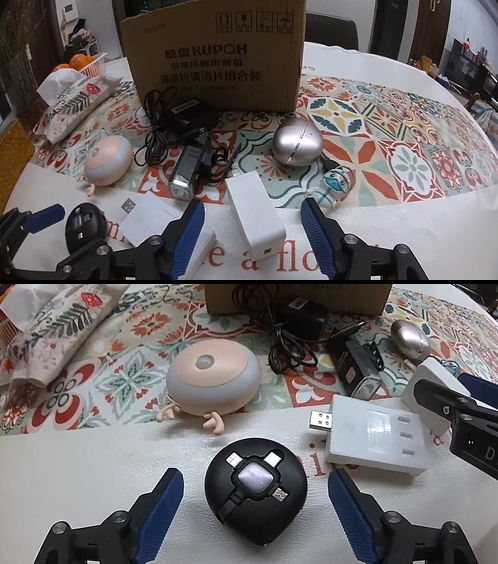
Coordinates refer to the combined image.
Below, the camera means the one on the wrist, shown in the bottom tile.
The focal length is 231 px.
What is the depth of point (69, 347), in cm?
19.1
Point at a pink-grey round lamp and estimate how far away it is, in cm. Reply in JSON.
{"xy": [213, 379], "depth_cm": 14.6}
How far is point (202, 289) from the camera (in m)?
0.306
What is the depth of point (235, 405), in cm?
15.3
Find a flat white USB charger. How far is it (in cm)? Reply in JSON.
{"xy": [374, 437], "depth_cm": 13.4}
